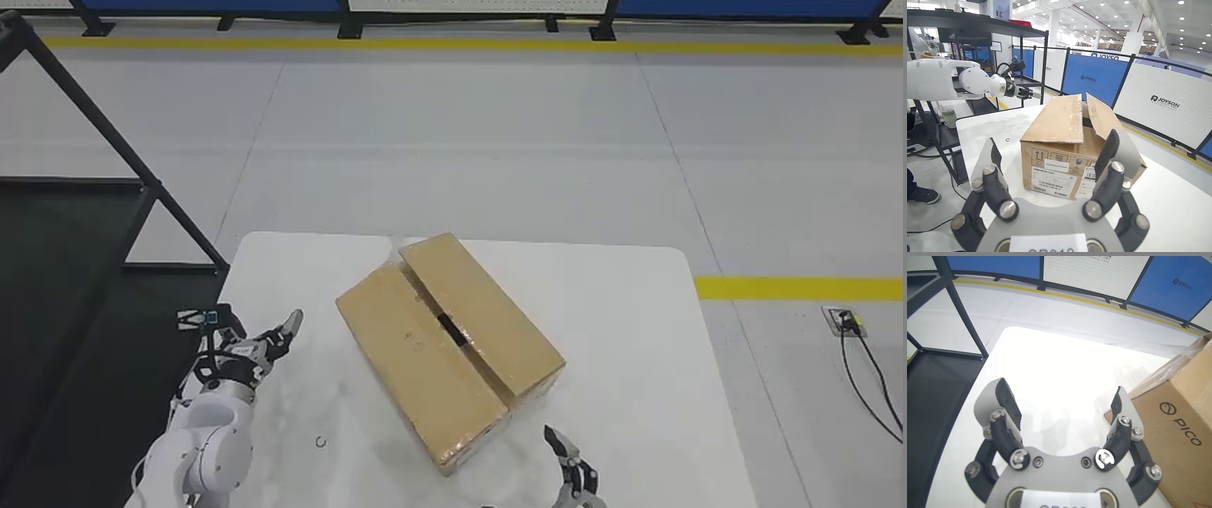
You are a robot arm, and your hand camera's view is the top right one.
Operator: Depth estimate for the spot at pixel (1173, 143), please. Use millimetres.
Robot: About 1805 millimetres.
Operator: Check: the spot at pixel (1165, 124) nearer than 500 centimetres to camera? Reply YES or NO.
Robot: YES.
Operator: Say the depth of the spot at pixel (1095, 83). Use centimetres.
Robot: About 254.6 centimetres.
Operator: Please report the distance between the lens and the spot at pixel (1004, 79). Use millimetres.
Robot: About 403 millimetres.
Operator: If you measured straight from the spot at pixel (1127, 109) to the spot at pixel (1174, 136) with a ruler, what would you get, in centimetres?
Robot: About 86.5 centimetres.
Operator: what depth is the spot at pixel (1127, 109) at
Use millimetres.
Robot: About 2228 millimetres.
